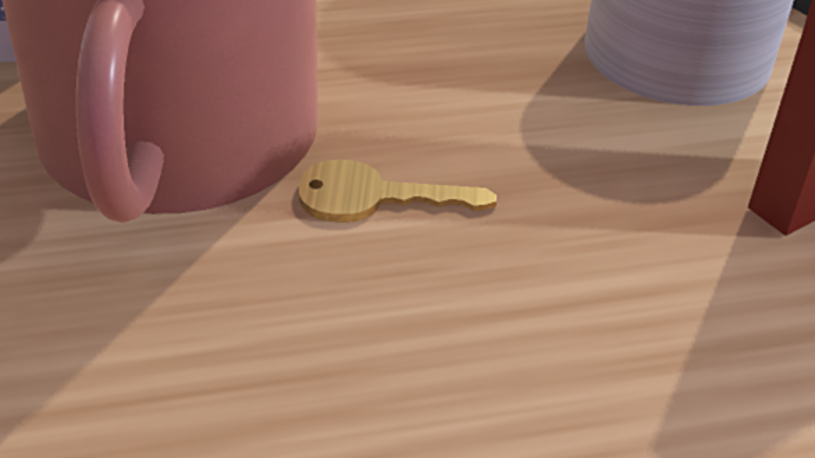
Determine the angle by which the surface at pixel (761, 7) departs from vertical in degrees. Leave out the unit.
0
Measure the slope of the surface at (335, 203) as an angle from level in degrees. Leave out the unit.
0
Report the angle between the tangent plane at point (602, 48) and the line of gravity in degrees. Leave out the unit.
0
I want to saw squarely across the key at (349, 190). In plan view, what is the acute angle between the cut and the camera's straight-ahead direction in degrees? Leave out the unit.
3
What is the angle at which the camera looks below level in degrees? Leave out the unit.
43
